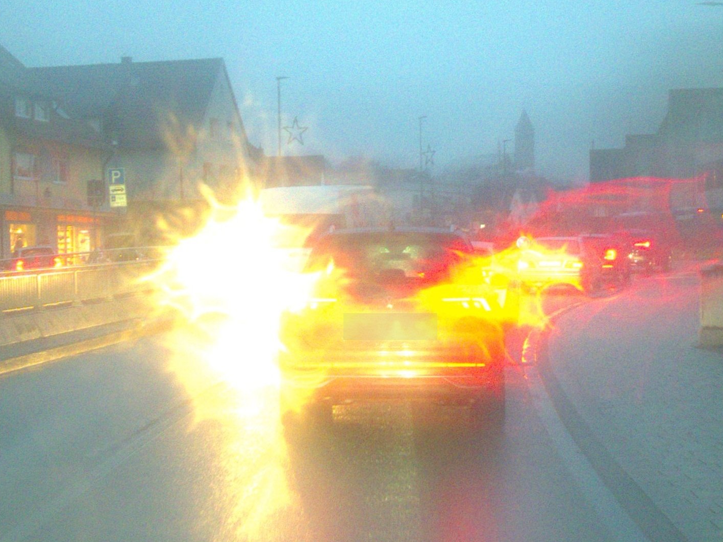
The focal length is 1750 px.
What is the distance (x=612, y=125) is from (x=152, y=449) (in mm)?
11572

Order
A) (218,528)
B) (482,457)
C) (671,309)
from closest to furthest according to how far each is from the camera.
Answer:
(218,528) → (482,457) → (671,309)

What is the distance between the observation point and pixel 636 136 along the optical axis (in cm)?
2292

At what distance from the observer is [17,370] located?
21.2 m

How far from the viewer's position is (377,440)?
13.1 meters

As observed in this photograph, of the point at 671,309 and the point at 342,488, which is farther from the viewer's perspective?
the point at 671,309

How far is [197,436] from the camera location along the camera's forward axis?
14039 millimetres

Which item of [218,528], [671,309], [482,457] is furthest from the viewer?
[671,309]

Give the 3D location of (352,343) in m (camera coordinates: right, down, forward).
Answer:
(-0.06, 0.54, 13.06)

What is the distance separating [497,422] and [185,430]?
2.73 meters

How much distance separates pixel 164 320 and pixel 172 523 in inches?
849

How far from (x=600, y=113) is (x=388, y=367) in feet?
35.1

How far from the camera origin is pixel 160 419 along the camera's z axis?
15.1m

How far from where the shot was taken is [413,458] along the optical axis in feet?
42.3

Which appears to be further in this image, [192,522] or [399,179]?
[399,179]

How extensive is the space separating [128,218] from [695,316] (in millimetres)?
42056

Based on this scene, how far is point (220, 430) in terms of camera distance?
14.2 meters

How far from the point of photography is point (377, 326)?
1313 centimetres

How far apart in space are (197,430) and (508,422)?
2760mm

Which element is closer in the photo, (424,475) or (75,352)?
(424,475)

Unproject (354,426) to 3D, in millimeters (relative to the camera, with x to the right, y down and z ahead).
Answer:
(-51, 1156, 13057)

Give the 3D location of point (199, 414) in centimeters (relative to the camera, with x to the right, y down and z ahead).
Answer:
(-145, 128, 1568)

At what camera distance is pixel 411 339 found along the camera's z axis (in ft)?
43.2
